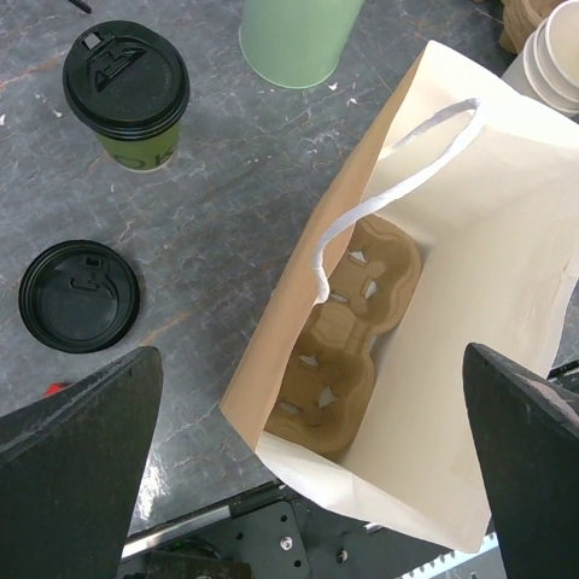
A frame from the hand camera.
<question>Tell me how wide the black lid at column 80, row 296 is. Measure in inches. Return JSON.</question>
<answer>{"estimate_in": 3.7}</answer>
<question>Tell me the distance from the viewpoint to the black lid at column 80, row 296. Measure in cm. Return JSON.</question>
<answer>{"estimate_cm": 43.2}</answer>
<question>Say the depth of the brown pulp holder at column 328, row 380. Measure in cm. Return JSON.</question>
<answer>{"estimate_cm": 47.6}</answer>
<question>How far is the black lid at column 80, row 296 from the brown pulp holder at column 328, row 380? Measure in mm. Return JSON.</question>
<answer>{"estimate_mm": 226}</answer>
